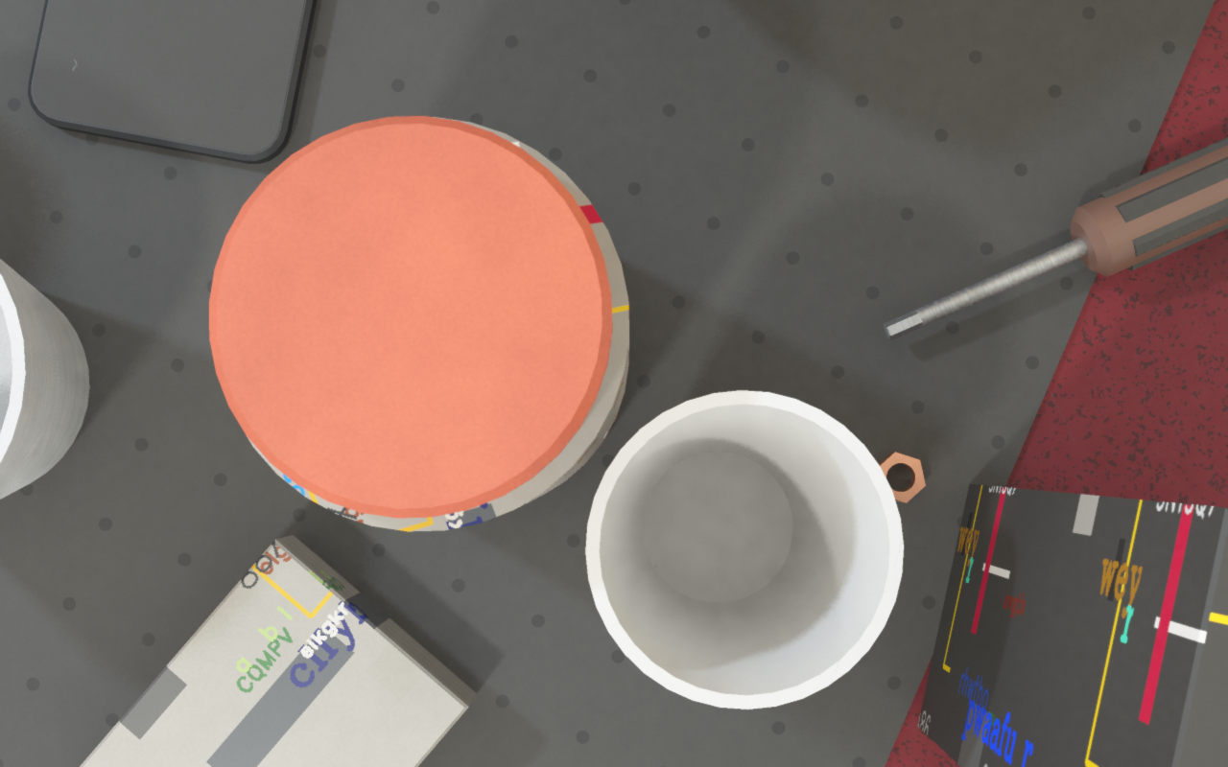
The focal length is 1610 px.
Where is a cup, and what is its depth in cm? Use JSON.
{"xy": [744, 549], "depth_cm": 45.9}
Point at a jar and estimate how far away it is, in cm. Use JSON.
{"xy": [420, 323], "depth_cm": 32.3}
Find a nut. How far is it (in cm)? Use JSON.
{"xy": [914, 473], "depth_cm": 45.7}
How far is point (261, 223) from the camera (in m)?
0.32
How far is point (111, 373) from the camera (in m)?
0.47
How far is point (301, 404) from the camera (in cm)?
32.2
